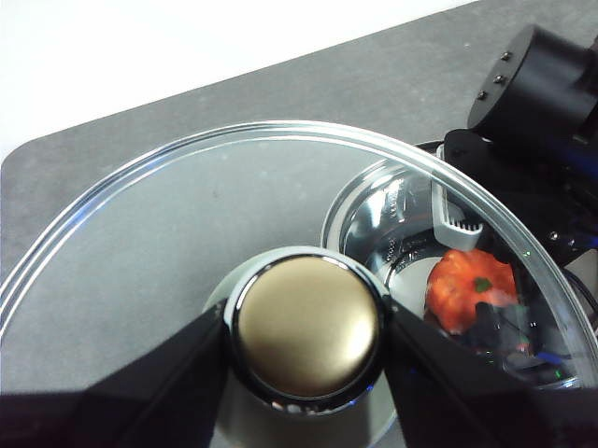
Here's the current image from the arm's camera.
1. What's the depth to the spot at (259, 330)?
Approx. 0.105 m.
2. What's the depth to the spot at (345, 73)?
Approx. 0.758 m.
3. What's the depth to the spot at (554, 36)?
Approx. 0.222 m.
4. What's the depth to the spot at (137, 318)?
Approx. 0.501 m.
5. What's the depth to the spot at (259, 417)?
Approx. 0.111 m.
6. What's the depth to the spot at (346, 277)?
Approx. 0.111 m.
